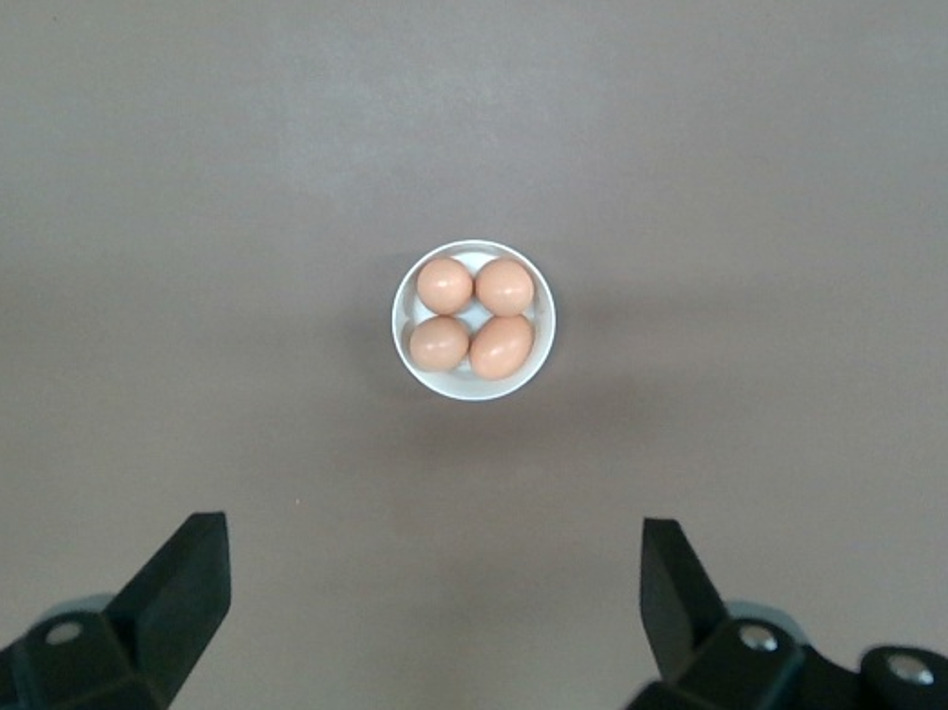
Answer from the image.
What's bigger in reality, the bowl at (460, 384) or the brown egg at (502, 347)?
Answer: bowl
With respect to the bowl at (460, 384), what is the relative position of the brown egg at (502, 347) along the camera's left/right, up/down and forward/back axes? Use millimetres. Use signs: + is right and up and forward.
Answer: [31, 29, -13]
